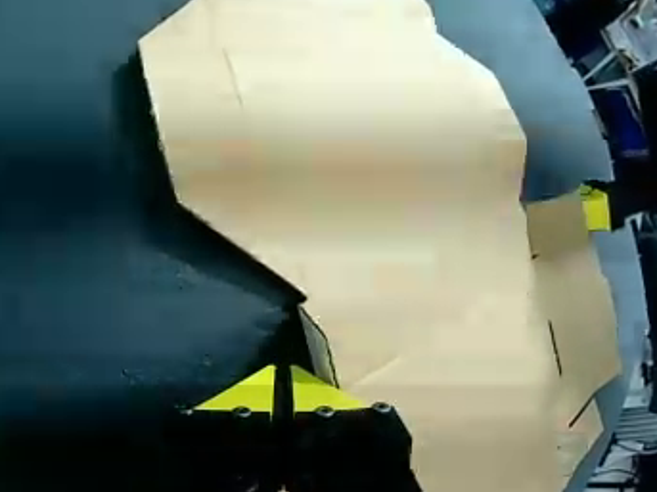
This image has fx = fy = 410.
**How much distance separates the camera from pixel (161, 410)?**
Estimated at 11 centimeters.

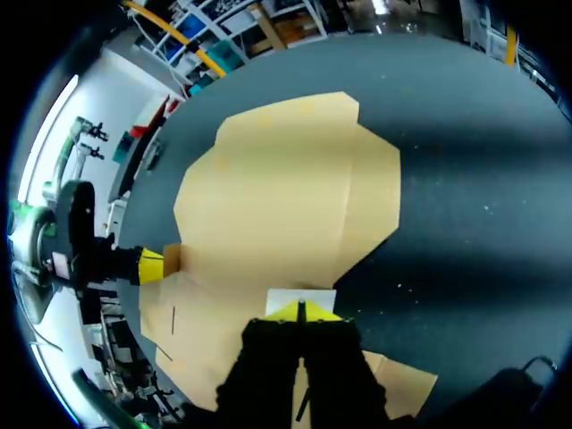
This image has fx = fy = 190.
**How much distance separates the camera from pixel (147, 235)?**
Estimated at 27 centimeters.

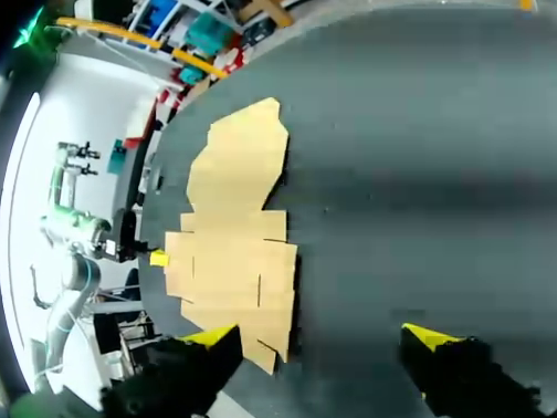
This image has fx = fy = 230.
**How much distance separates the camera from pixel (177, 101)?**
Estimated at 318 centimeters.

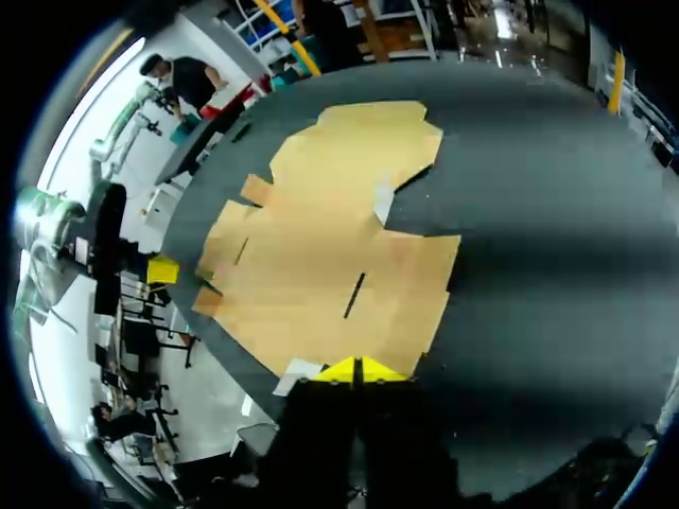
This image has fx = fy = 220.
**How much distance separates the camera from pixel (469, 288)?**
Estimated at 17 centimeters.

